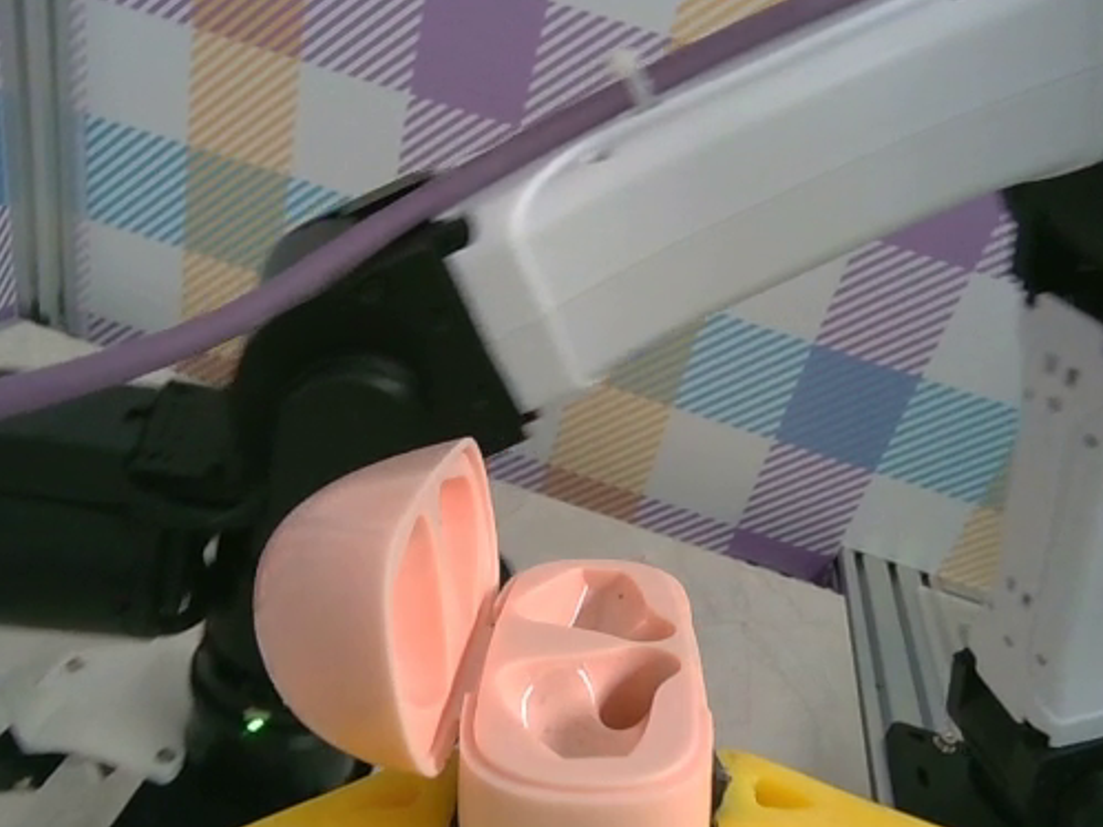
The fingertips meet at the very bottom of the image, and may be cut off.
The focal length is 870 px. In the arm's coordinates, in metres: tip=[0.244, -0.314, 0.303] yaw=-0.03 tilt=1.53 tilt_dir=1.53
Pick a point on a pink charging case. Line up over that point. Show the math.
Pink charging case: pixel (564, 679)
Where the gripper would land: (587, 802)
Offset right in the picture ≈ -0.008 m
Offset up in the picture ≈ -0.005 m (as if seen from straight overhead; perspective puts the point's pixel above the landing spot)
Picture right, in the arm's axes = (cos(yaw), sin(yaw)) = (cos(-0.03), sin(-0.03)) = (1.000, -0.030)
Picture up, in the arm's axes = (-sin(yaw), cos(yaw)) = (0.030, 1.000)
Move = offset right × picture right + offset up × picture up = -0.008 × (1.000, -0.030) + (-0.005) × (0.030, 1.000) = (-0.008, -0.005) m
Target = tip + move = (0.244, -0.314) + (-0.008, -0.005) = (0.236, -0.319) m
Distance to move = √((-0.008)² + (-0.005)²) = 0.009 m
Already lined up (within 0.02 m)? 0.009 < 0.02, so yes
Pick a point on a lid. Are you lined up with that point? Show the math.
Lid: pixel (379, 571)
Where the gripper would land: (587, 802)
Offset right in the picture ≈ -0.025 m
Offset up in the picture ≈ -0.013 m (as if seen from straight overhead; perspective puts the point's pixel above the landing spot)
Picture right, in the arm's axes = (cos(yaw), sin(yaw)) = (cos(-0.03), sin(-0.03)) = (1.000, -0.030)
Picture up, in the arm's axes = (-sin(yaw), cos(yaw)) = (0.030, 1.000)
Move = offset right × picture right + offset up × picture up = -0.025 × (1.000, -0.030) + (-0.013) × (0.030, 1.000) = (-0.025, -0.012) m
Target = tip + move = (0.244, -0.314) + (-0.025, -0.012) = (0.219, -0.326) m
Distance to move = √((-0.025)² + (-0.012)²) = 0.028 m
Lined up (within 0.02 m)? 0.028 ≥ 0.02, so no
